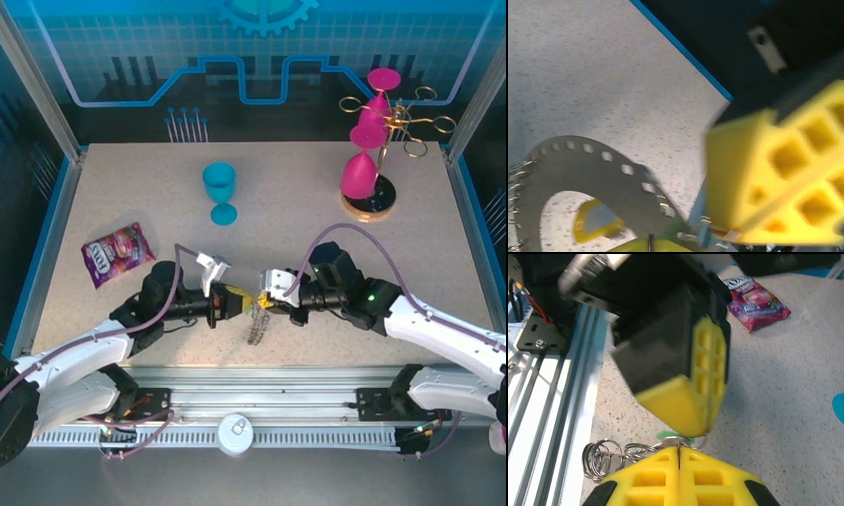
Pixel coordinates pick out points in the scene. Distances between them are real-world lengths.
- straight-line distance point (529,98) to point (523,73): 4 cm
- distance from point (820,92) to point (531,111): 27 cm
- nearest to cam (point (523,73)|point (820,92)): point (820,92)
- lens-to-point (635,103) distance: 43 cm
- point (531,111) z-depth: 29 cm
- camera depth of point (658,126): 43 cm
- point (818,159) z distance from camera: 9 cm
